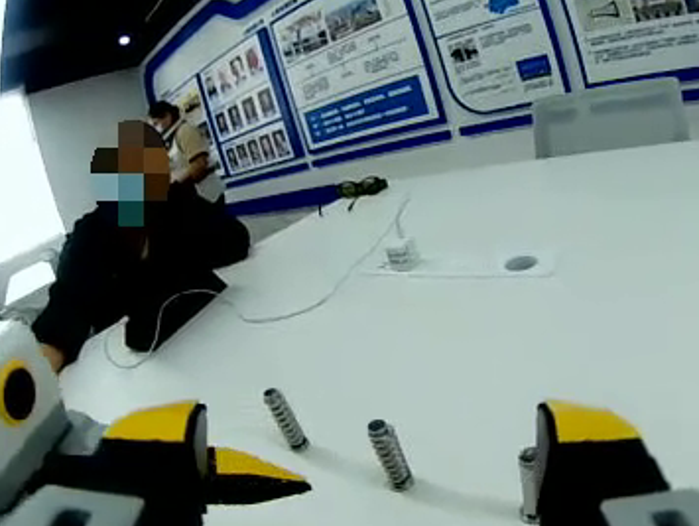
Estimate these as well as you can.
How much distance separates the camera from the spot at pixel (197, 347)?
54.6cm.

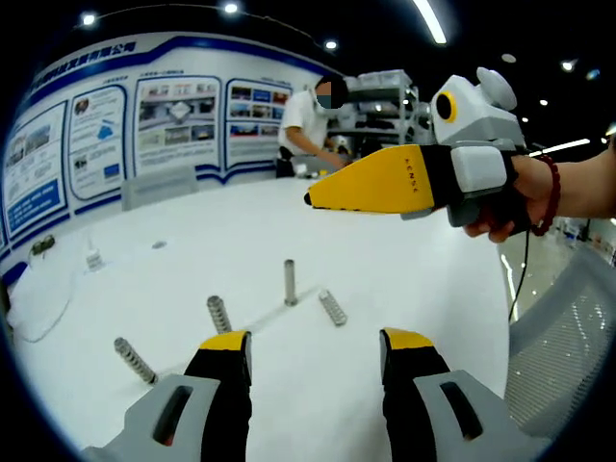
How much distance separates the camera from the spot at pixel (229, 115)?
184.7cm.

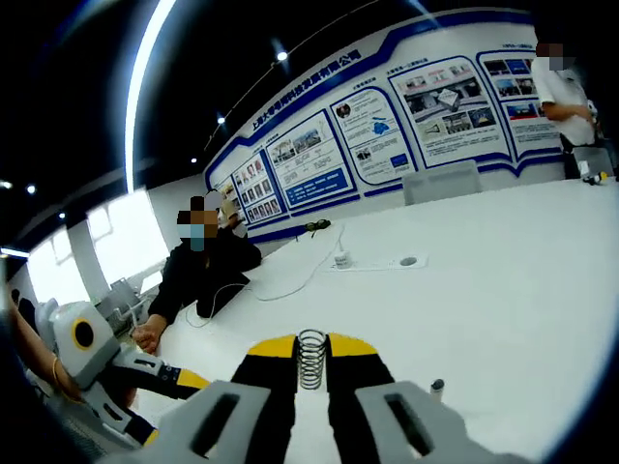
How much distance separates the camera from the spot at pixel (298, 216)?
303.5cm.

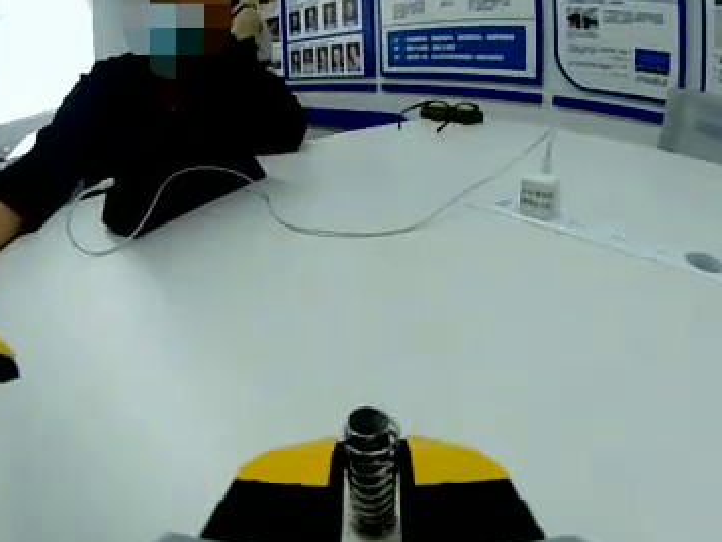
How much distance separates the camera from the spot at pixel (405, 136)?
79.7cm.

